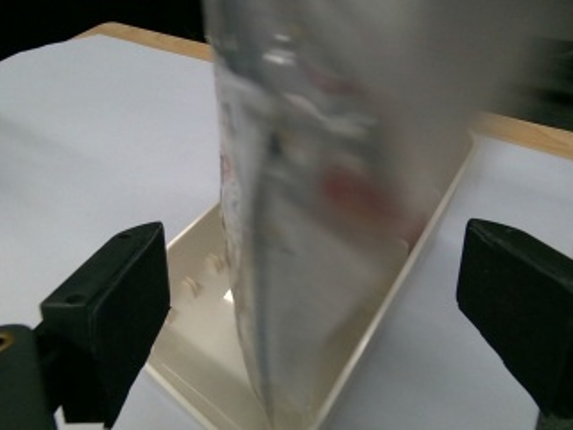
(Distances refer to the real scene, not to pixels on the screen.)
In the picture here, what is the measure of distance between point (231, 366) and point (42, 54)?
2.003 feet

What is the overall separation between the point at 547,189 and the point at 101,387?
39.0cm

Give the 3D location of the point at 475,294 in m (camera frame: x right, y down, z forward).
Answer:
(0.044, 0.019, 0.091)

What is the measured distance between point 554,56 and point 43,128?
2095 millimetres

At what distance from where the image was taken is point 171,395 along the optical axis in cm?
24.1

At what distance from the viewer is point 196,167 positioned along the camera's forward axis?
39.2cm

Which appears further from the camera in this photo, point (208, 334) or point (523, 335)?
point (208, 334)

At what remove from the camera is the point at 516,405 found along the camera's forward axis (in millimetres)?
232

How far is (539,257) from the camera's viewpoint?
0.077m

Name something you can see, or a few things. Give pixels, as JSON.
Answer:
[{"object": "blurred bag", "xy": [321, 180]}]

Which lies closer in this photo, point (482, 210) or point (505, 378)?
point (505, 378)

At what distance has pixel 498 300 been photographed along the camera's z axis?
84mm

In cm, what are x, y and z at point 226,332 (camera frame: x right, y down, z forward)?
(-4.1, 8.0, 26.5)

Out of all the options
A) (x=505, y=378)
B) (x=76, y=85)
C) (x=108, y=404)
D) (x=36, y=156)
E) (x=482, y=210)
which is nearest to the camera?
(x=108, y=404)

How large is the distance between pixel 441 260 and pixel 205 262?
0.596ft

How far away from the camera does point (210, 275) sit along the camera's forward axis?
0.946 feet

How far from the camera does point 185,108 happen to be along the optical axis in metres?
0.470

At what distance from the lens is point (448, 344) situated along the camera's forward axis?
0.260 m
